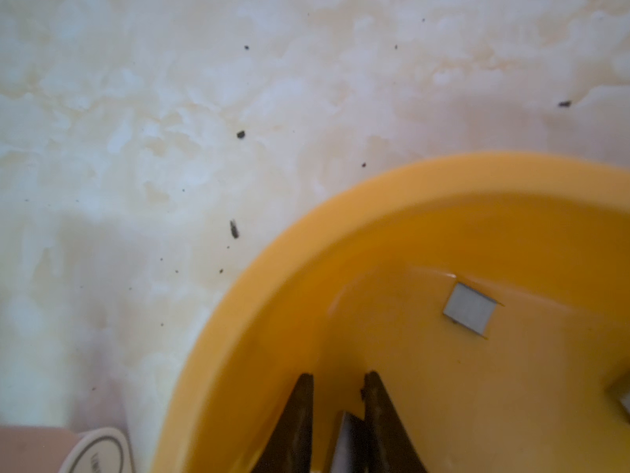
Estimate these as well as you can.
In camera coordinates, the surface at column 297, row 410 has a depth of 7 cm.
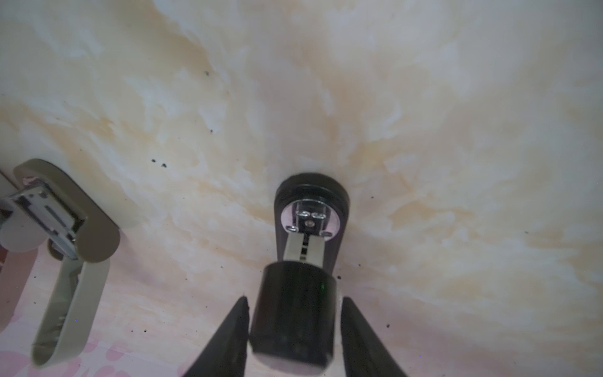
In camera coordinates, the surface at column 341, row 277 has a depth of 14 cm.
